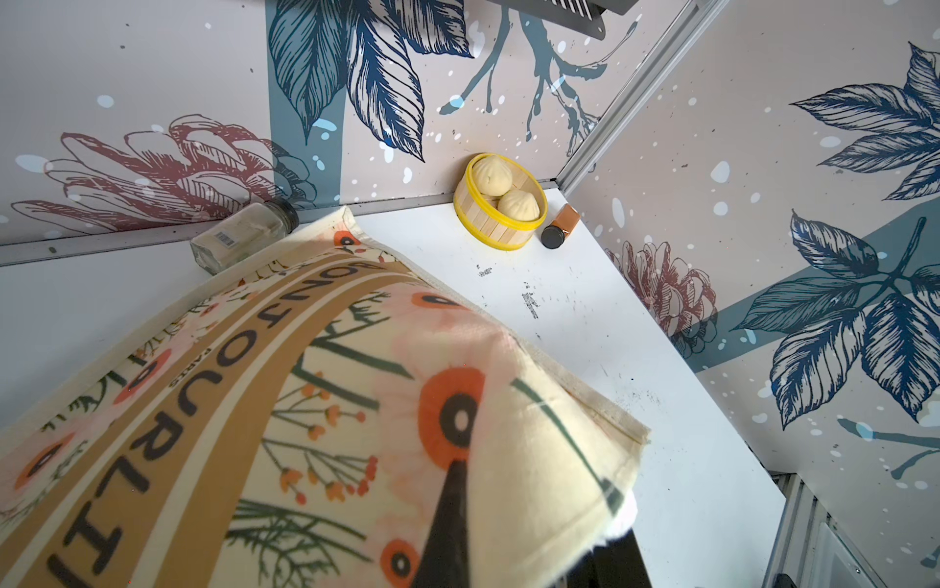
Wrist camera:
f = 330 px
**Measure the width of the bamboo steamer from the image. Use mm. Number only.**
150

